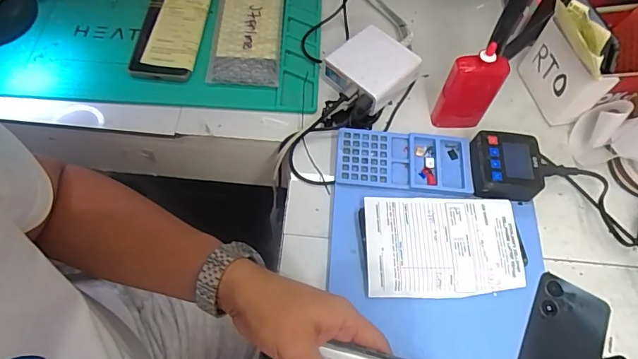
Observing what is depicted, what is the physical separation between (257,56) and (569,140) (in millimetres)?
399

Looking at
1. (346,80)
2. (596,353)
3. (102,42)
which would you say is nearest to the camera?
(596,353)

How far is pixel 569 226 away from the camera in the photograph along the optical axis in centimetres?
48.3

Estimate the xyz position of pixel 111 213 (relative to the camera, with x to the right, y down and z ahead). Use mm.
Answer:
(-194, 32, 411)

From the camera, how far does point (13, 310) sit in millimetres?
298

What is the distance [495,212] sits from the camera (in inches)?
18.17

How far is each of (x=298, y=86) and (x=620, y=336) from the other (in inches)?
17.16

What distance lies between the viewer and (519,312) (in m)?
0.42

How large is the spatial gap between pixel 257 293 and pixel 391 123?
0.28 m

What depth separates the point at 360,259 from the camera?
44.5 centimetres

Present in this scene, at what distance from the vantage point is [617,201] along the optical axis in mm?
493

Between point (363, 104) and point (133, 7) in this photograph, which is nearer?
point (363, 104)

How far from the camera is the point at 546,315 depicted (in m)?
0.43

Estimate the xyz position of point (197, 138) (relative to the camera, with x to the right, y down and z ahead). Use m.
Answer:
(-0.143, -0.049, 0.519)

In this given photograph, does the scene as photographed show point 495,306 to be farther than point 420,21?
No

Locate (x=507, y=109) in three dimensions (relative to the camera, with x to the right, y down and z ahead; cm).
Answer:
(24.3, -8.9, 56.4)

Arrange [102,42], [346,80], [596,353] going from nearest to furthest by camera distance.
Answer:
[596,353], [346,80], [102,42]

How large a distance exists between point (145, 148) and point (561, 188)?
497 millimetres

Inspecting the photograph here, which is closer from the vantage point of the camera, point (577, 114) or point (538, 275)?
point (538, 275)

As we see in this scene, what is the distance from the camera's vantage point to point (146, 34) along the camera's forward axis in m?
0.57

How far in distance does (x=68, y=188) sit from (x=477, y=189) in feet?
1.35

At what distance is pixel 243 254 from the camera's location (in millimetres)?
397

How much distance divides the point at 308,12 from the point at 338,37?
0.182ft
